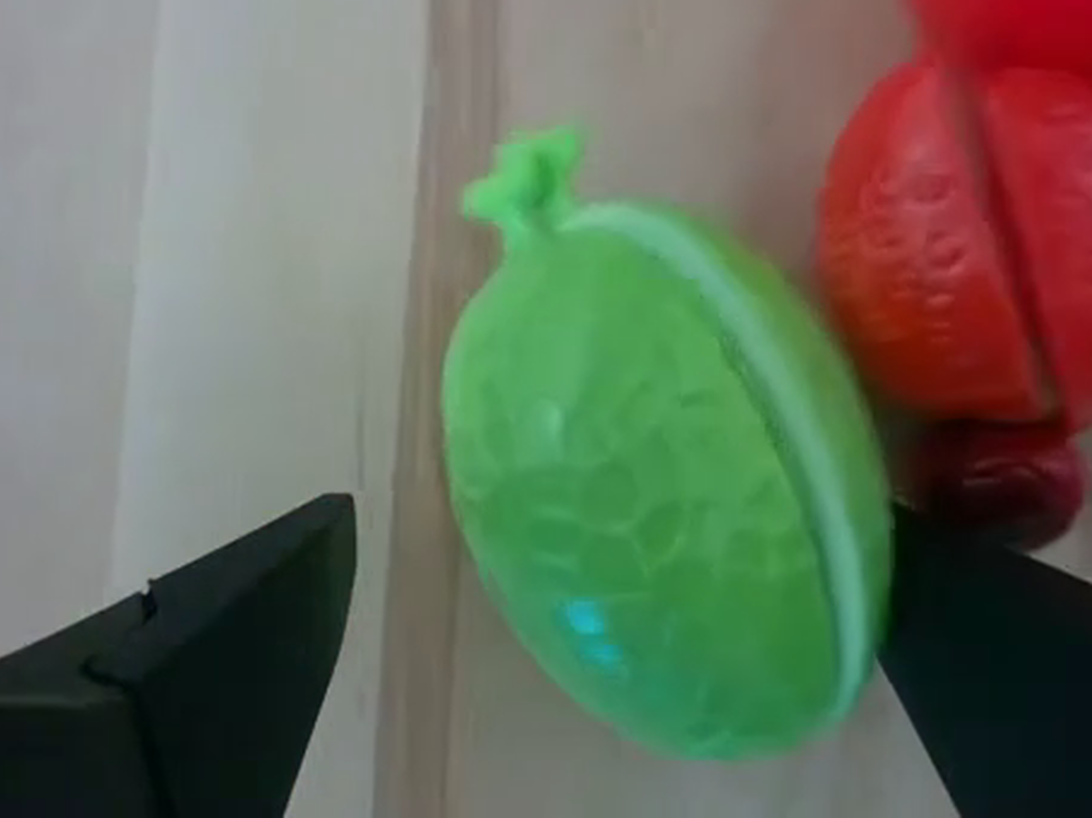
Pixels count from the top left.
<question>What depth would a depth sensor at the camera report for the green fruit?
(A) 0.086 meters
(B) 0.056 meters
(C) 0.132 meters</question>
<answer>(A)</answer>
<question>Width across the green fruit, please.
(A) 0.026 meters
(B) 0.052 meters</question>
<answer>(B)</answer>
